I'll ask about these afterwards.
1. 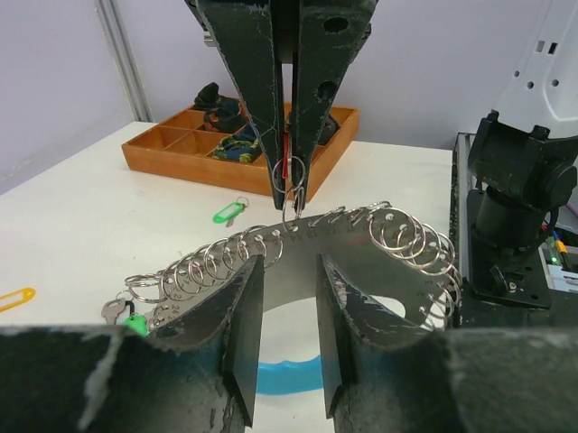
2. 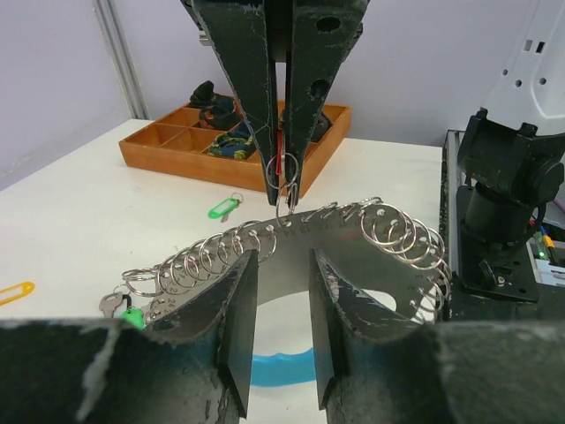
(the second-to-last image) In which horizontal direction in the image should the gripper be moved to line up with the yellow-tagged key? Left
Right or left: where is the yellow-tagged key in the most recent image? Left
